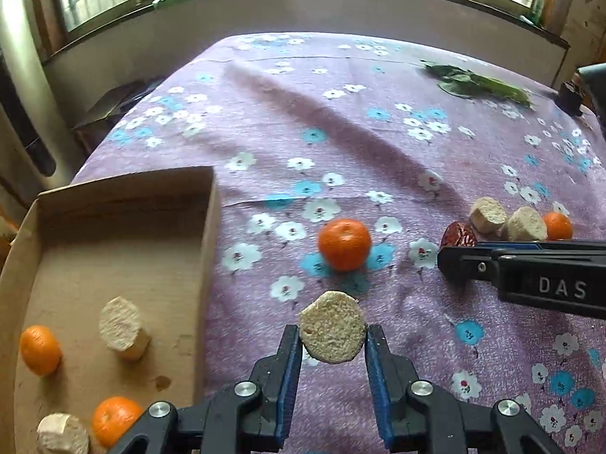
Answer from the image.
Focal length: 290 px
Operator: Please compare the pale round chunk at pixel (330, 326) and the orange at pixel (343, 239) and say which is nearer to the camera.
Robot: pale round chunk
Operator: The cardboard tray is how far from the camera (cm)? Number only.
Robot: 18.9
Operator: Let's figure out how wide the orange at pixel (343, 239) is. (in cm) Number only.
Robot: 3.3
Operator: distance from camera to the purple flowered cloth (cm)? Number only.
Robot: 26.8
